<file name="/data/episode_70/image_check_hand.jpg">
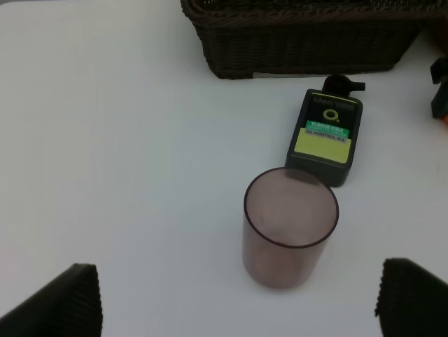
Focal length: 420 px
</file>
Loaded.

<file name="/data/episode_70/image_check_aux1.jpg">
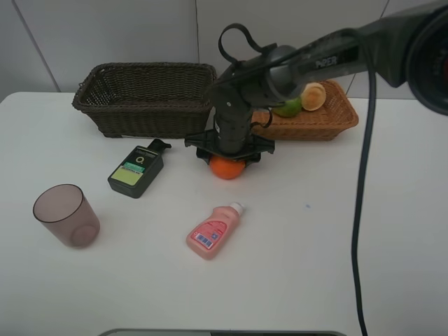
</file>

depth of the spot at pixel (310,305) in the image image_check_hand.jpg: 0.371 meters.
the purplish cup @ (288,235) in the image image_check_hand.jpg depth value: 0.390 meters.
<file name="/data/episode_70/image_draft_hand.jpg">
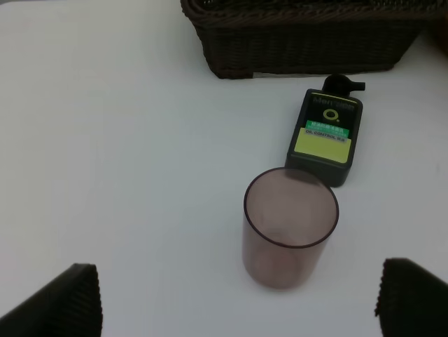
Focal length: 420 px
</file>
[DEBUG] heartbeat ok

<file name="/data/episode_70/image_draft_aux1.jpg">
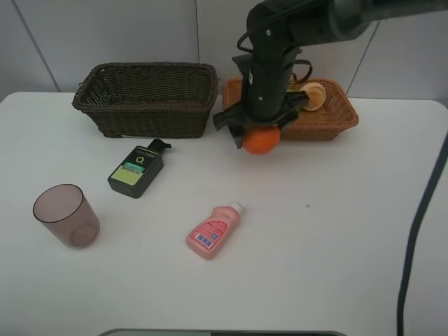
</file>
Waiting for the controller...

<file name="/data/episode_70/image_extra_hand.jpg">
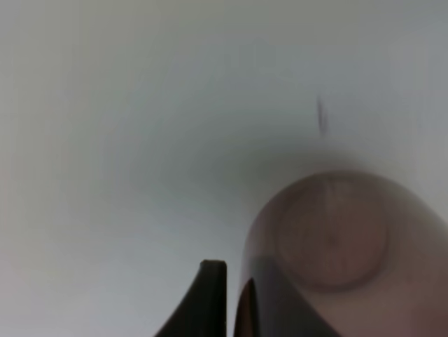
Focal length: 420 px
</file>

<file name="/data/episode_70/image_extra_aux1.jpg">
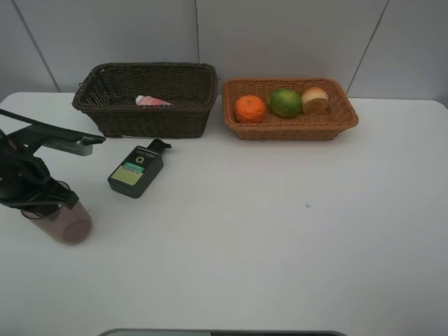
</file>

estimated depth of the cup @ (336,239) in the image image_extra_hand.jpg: 0.159 meters.
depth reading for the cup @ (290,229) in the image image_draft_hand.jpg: 0.383 meters.
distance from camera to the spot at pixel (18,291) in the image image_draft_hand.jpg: 0.373 meters.
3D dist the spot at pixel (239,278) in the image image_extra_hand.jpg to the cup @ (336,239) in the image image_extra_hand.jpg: 0.040 meters.
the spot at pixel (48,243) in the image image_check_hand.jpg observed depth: 0.401 meters.
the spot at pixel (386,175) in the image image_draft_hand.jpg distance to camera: 0.454 meters.
